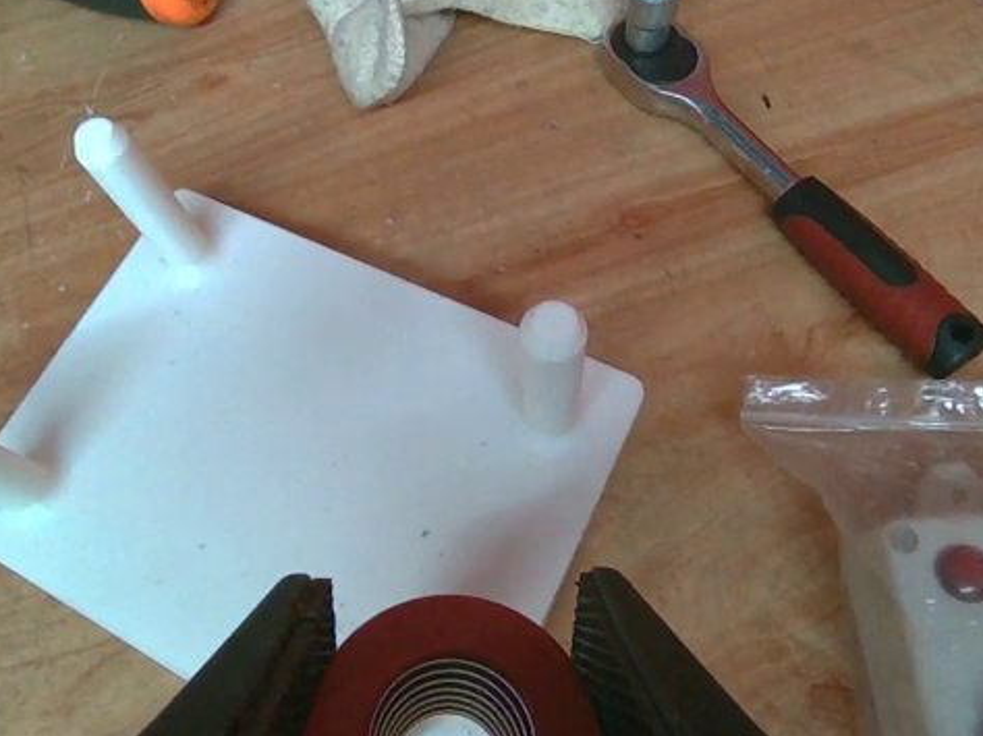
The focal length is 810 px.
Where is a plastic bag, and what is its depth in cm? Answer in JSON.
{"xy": [975, 548], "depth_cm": 16.7}
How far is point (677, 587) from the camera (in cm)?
20.8
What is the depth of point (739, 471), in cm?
21.8
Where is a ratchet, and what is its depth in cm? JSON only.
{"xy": [768, 175], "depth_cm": 24.2}
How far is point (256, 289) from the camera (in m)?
0.239
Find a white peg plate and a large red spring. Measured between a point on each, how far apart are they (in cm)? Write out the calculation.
White peg plate: pixel (314, 442), depth ≈ 21.8 cm
Large red spring: pixel (451, 629), depth ≈ 8.8 cm
Offset in the image plane ≈ 3.7 cm
Depth offset = 21.8 − 8.8 = 13.0 cm
Total distance = √(offset in the image plane² + depth offset²) = √(3.7² + 13.0²) = 13.5 cm
